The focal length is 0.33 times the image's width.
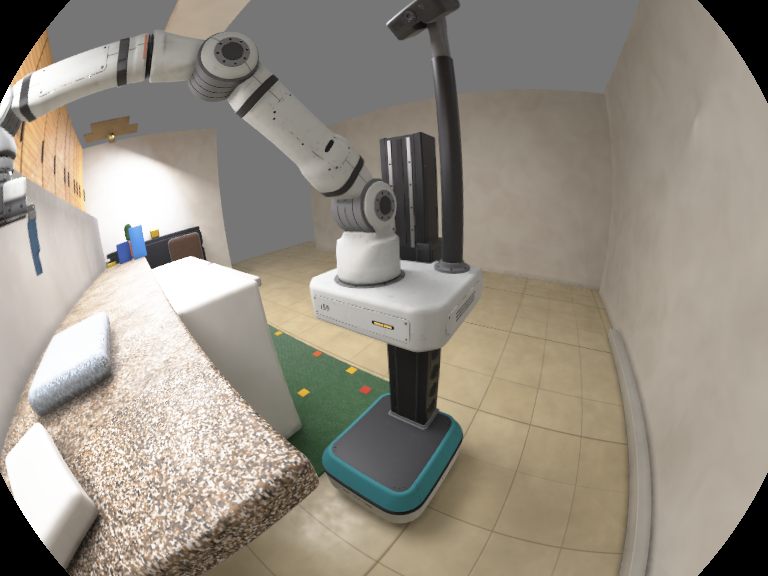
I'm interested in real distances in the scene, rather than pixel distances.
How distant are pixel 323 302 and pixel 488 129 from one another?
3.476 m

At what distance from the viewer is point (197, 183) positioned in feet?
9.818

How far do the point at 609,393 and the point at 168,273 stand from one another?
2.893m

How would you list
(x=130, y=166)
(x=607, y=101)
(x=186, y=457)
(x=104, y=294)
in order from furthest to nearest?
(x=130, y=166) → (x=607, y=101) → (x=104, y=294) → (x=186, y=457)

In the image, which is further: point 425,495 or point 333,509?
point 333,509

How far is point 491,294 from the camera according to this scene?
2.757 metres

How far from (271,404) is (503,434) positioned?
3.795 ft

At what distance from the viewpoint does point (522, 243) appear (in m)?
3.094

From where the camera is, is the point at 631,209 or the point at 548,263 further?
the point at 548,263

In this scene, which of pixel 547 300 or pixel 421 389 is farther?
pixel 547 300

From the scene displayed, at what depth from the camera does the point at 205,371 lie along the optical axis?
252 mm

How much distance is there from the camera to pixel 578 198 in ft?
7.997

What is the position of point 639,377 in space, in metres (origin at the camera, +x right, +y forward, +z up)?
(1.664, 1.002, -0.583)

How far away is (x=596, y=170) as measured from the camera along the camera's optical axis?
2160mm

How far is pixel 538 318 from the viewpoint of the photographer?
2.146m

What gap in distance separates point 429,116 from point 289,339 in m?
3.510

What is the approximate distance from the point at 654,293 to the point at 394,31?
197.5 cm

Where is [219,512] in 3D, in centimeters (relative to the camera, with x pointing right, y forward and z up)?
(-11.3, 10.1, -15.4)

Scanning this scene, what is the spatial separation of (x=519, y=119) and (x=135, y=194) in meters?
5.304

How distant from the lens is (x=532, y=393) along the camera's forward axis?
51.42 inches

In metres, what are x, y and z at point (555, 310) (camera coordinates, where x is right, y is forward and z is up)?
(1.782, 2.252, -0.234)

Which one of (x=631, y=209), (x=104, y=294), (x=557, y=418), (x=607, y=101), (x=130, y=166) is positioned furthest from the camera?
(x=130, y=166)

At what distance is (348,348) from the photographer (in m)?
1.956
